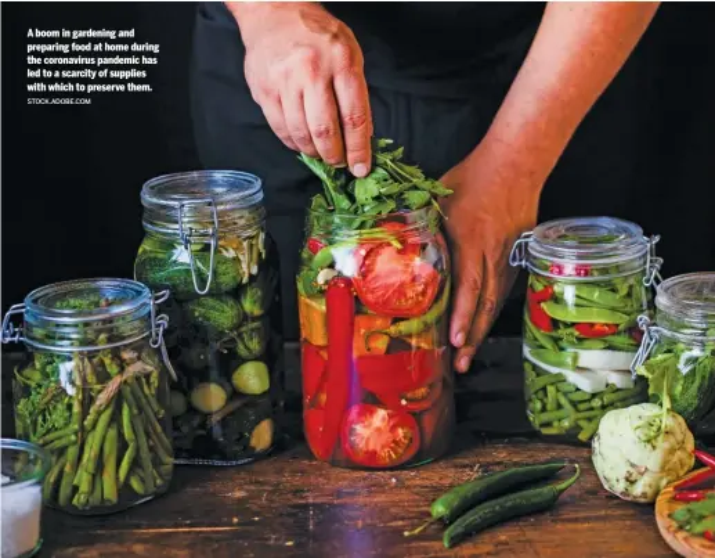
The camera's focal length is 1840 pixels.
the fresh herb sprig located at (x=374, y=187) observed depth (feet) = 4
depth of the jar lid located at (x=588, y=240) (feet) = 5
how much farther the surface at (x=421, y=150) is than the glass jar located at (x=217, y=312) (feet) = 1
the red chili pepper located at (x=338, y=357) z-depth (feet) = 4
the surface at (x=104, y=143) z distance from camera (feet) = 6
the jar lid located at (x=588, y=240) to the glass jar located at (x=217, y=312) dist (feet) = 1
